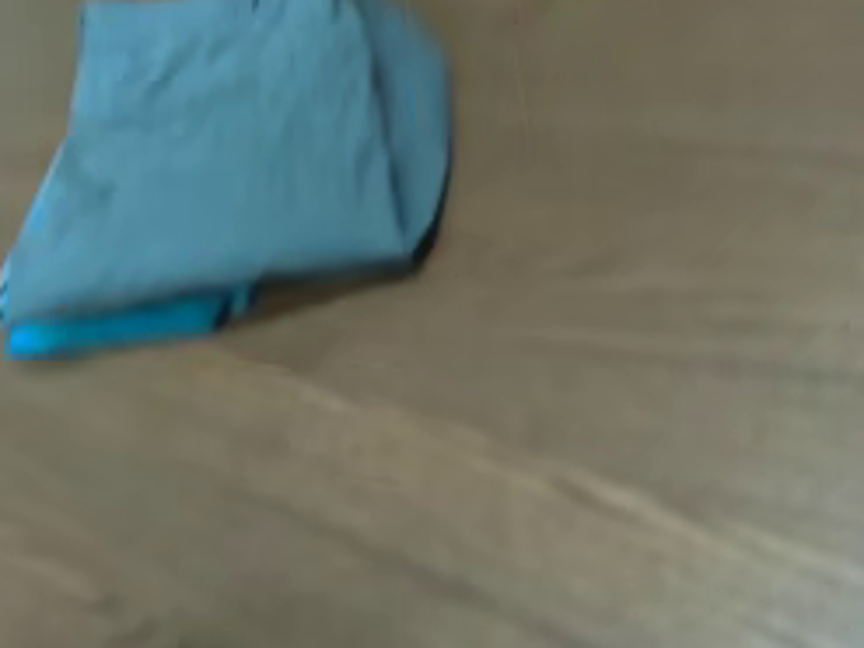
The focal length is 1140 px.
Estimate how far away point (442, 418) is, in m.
0.618
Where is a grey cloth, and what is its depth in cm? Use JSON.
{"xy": [250, 166], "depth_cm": 70.1}
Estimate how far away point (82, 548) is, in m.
0.694
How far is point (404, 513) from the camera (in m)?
0.595
